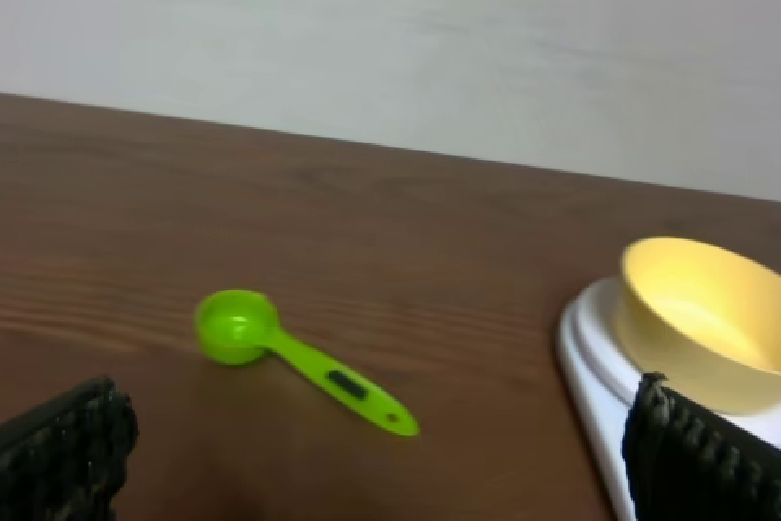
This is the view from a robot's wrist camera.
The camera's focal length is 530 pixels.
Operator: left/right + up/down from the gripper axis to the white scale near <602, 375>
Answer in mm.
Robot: Go 128 millimeters to the right and 141 millimeters down.
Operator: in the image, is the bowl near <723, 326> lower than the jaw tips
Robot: No.
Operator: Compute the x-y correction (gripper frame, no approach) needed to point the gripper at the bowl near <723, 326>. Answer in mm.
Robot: In gripper coordinates, pointing the fingers straight at the bowl near <723, 326> calls for a shift of 222 millimeters to the right and 137 millimeters down.
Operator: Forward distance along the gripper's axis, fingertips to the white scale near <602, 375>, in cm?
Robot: Roughly 16.9 centimeters ahead of the tips.
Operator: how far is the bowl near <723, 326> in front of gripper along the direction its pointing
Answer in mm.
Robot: 210 millimeters or so.
